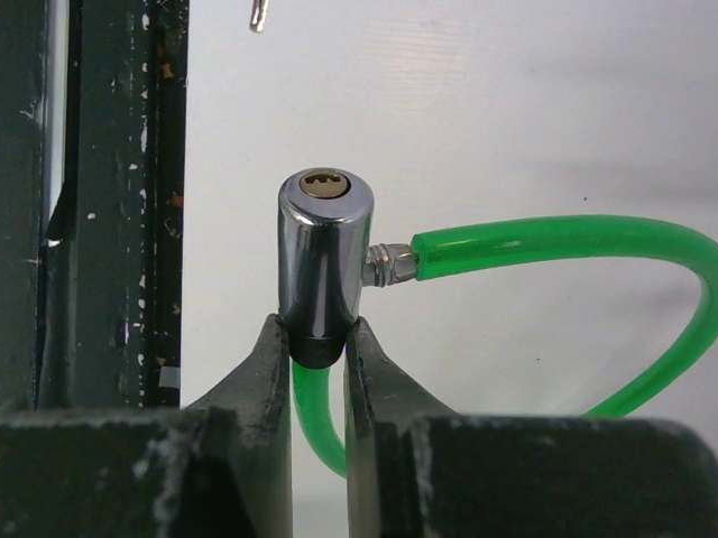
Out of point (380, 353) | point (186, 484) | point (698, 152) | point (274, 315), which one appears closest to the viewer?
point (186, 484)

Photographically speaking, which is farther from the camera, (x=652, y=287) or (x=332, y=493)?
(x=652, y=287)

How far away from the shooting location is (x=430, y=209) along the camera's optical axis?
0.316 meters

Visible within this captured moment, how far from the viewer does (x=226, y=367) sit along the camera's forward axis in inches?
11.28

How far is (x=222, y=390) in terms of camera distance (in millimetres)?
88

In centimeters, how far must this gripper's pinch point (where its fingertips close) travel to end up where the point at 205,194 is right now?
17.9

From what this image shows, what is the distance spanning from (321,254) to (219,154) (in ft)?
0.706

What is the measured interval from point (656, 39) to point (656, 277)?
16.9 centimetres

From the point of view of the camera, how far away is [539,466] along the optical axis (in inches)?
1.30

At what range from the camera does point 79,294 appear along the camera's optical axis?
27.2cm

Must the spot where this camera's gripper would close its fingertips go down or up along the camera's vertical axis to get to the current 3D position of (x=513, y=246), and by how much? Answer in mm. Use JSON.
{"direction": "up", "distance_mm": 24}

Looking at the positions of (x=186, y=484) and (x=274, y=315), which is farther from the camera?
(x=274, y=315)

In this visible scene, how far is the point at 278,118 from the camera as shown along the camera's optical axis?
305mm

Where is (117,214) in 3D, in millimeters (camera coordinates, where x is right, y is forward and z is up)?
(-146, 280, 33)

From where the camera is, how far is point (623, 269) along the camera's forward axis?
13.16 inches

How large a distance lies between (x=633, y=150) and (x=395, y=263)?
29.3cm

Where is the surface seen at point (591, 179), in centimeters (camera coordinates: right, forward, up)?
(15.6, 33.7, 6.0)

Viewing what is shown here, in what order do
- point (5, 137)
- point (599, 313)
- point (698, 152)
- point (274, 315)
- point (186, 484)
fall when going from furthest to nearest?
point (698, 152) > point (599, 313) > point (5, 137) > point (274, 315) > point (186, 484)

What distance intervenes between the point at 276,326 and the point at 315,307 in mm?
16

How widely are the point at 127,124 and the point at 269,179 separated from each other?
0.094 m

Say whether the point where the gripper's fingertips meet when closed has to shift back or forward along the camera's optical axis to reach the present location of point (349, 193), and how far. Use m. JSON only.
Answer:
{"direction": "back", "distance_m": 0.040}

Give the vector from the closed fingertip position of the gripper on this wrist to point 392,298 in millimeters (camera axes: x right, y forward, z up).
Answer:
(32, 158, -1)

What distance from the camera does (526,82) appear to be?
1.100 ft

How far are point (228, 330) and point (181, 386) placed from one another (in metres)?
0.044

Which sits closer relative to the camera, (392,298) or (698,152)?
(392,298)

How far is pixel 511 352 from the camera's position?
31.6 centimetres

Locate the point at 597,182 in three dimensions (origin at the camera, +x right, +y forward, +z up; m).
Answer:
(0.160, 0.337, 0.059)
